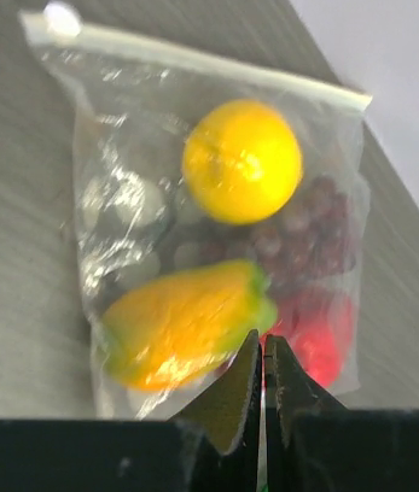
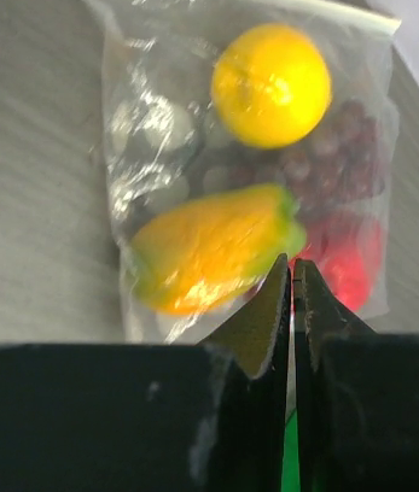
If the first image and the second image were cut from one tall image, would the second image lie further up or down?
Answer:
down
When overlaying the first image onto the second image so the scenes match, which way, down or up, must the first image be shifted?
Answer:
up
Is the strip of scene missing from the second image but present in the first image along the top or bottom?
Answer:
top
